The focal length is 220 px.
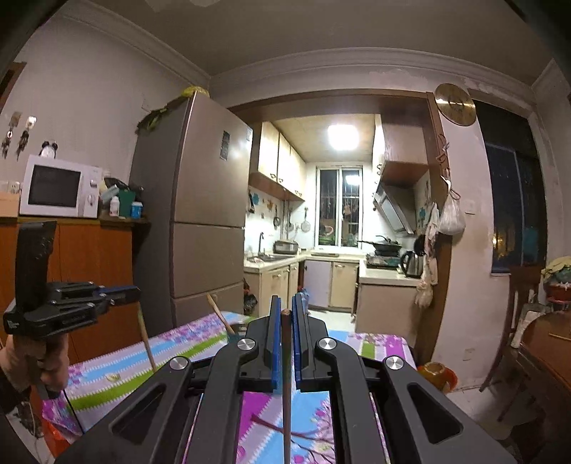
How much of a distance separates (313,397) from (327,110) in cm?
178.7

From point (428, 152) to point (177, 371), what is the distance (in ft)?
5.88

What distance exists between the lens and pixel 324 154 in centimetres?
315.5

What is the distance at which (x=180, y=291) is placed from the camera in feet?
3.05

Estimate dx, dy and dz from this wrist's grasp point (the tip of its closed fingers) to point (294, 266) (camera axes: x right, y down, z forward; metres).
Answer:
(0.123, 0.245, 2.518)

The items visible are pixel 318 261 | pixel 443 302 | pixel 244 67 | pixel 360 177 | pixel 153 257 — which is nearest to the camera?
pixel 153 257

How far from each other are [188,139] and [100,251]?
66.8 cm

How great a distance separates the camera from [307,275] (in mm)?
3117

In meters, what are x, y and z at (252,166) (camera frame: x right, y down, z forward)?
(-0.304, -0.738, 2.023)

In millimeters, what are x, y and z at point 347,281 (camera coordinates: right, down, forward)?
(861, 523, 2893)

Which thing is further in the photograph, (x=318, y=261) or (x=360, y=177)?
(x=360, y=177)

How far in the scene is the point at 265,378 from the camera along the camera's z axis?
0.217 ft

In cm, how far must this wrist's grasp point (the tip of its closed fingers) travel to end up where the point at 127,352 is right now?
61.1

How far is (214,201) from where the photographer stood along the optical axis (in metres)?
1.11

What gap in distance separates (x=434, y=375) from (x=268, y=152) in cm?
237.9

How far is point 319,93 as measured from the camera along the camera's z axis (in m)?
1.32

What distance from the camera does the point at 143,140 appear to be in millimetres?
1092

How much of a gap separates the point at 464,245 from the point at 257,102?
5.924 ft

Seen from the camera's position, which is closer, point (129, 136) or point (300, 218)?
point (129, 136)

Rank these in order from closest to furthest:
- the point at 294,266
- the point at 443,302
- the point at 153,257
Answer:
the point at 153,257
the point at 443,302
the point at 294,266

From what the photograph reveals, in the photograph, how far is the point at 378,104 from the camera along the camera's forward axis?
1277 mm

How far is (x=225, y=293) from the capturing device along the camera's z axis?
1225mm

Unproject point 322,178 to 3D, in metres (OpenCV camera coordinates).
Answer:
(0.640, -1.091, 3.588)

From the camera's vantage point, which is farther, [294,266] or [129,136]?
[294,266]

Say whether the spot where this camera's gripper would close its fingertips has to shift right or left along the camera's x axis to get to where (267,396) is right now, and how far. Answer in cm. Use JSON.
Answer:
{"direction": "left", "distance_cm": 3.6}

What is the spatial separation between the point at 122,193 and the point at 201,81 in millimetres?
1437

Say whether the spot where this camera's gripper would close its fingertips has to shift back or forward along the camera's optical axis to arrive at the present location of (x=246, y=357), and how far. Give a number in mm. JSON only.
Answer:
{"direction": "back", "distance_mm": 55}
